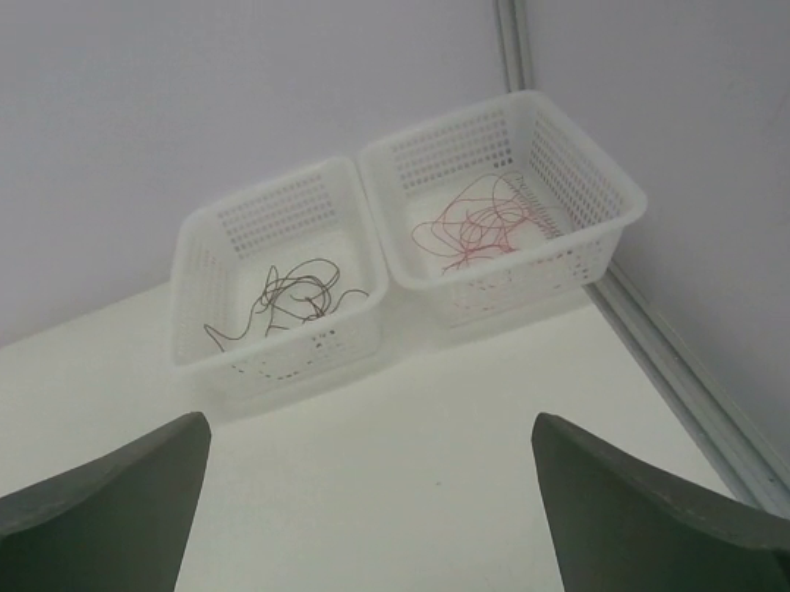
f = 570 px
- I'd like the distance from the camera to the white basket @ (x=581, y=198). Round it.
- 0.69 m.
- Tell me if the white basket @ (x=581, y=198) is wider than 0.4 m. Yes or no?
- no
